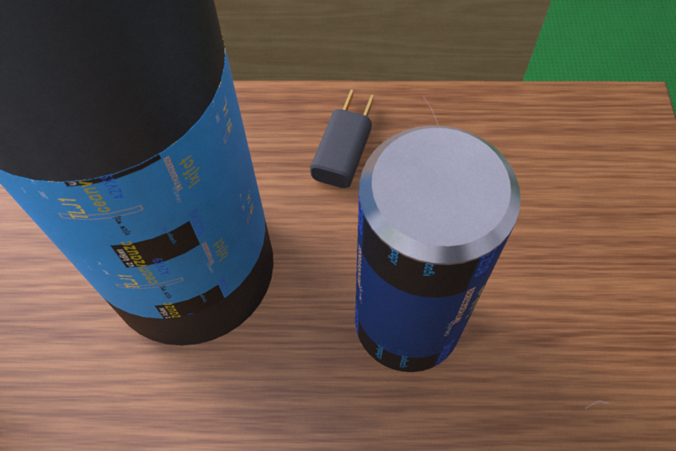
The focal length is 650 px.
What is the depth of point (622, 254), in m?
0.344
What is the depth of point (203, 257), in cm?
25.3
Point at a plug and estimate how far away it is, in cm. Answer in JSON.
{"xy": [341, 146], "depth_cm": 35.9}
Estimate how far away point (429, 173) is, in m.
0.212
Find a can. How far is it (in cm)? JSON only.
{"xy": [428, 241], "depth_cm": 20.0}
